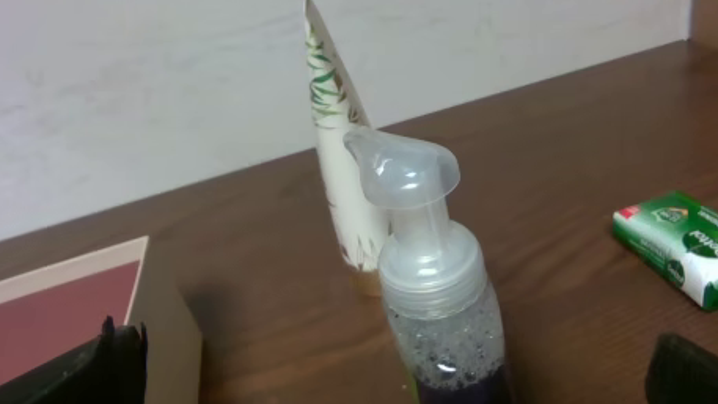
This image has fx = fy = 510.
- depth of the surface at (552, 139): 51.0 cm
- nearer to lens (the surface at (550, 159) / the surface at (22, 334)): the surface at (22, 334)
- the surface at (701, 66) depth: 57.2 cm
